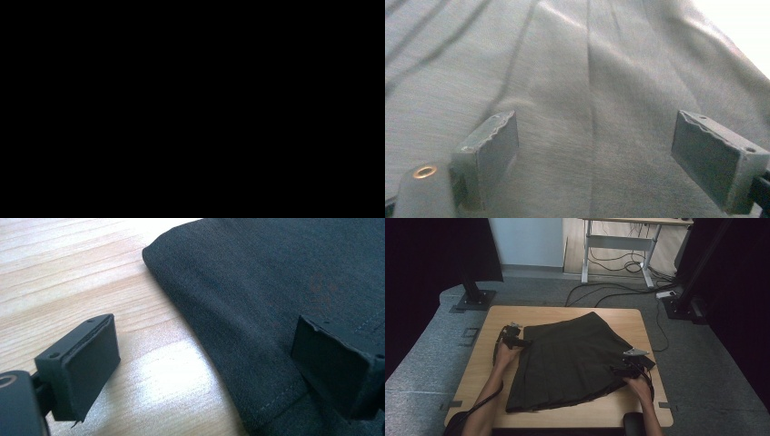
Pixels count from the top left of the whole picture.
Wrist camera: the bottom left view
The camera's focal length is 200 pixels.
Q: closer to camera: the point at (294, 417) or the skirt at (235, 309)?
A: Looking at the point at (294, 417) and the skirt at (235, 309), what sits nearer the lens is the point at (294, 417).
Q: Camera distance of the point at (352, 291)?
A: The point at (352, 291) appears at a camera distance of 0.104m.
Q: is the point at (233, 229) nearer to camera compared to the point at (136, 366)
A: No
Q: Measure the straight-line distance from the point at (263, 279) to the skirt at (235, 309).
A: distance from the point at (263, 279) to the skirt at (235, 309) is roughly 0.026m
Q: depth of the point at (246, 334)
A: The point at (246, 334) has a depth from the camera of 0.092m.
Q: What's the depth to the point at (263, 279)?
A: The point at (263, 279) sits 0.108m from the camera.
